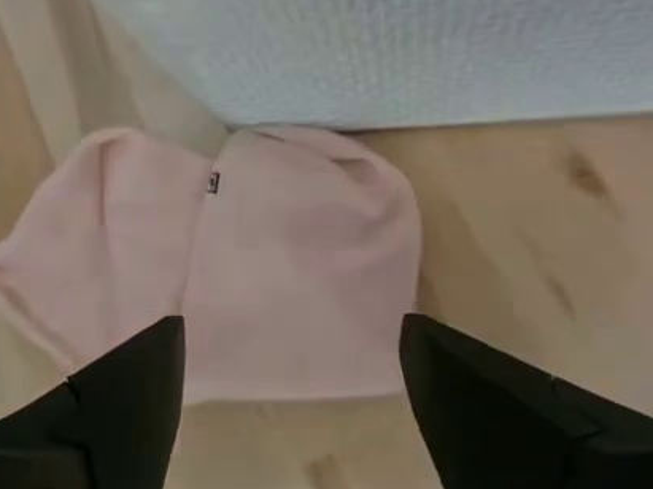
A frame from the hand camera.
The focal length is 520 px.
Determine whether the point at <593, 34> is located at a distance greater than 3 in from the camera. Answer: Yep.
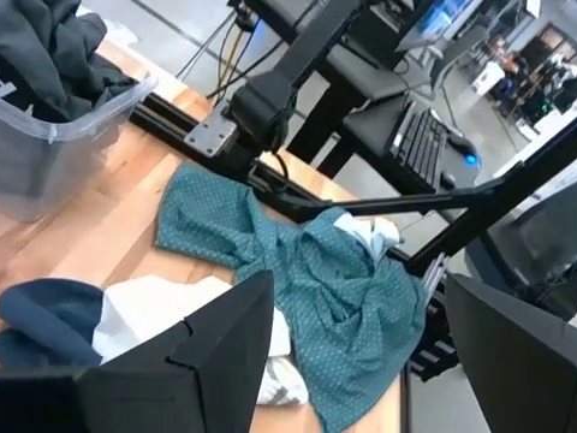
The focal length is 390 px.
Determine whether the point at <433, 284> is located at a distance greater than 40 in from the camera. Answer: Nope.
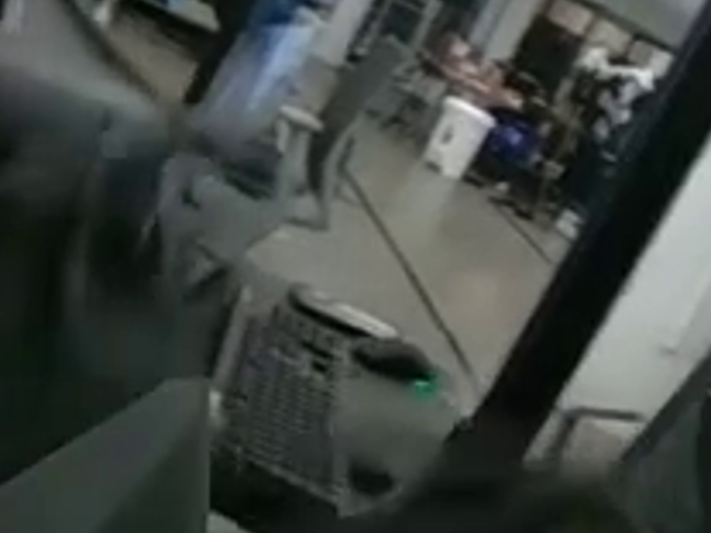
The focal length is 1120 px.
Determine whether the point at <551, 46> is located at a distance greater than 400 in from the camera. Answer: Nope.
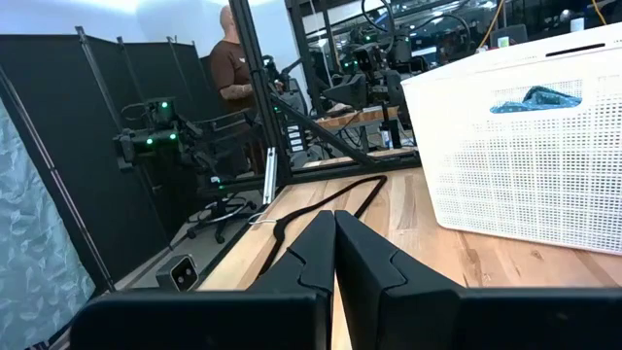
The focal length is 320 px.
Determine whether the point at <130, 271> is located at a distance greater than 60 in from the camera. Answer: Yep.
